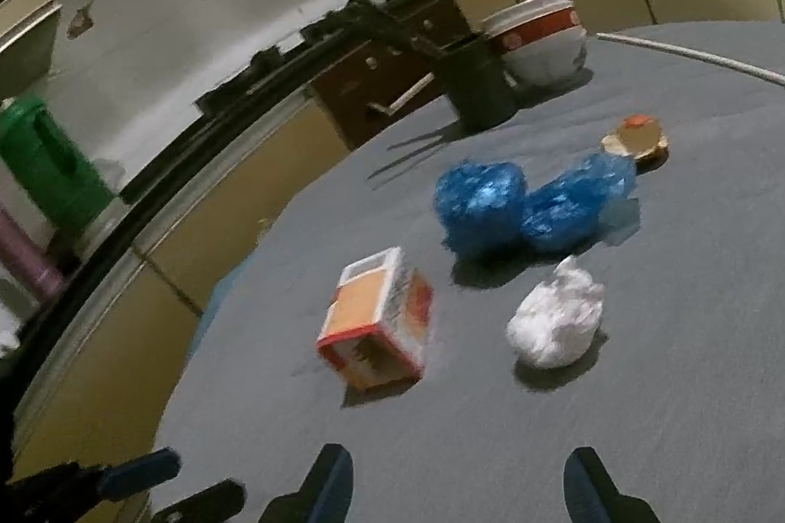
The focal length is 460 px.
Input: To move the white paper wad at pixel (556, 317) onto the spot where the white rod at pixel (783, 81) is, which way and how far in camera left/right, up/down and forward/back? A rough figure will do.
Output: Right by 25 cm, up by 22 cm, forward by 8 cm.
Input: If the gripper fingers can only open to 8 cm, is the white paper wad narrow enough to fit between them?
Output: Yes.
